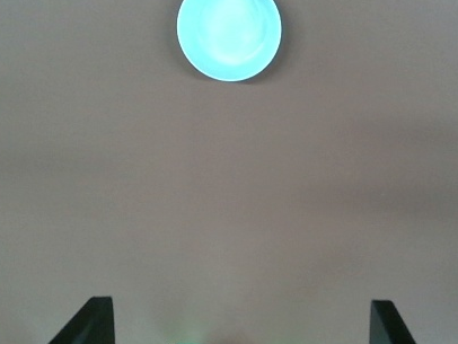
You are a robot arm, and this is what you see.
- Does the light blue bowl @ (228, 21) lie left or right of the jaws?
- Left.
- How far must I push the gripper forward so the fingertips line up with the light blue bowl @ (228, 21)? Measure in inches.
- 15.7 in.
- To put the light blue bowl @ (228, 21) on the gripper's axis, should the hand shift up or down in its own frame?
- Up.
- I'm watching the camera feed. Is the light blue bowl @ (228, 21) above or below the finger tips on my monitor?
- Above.
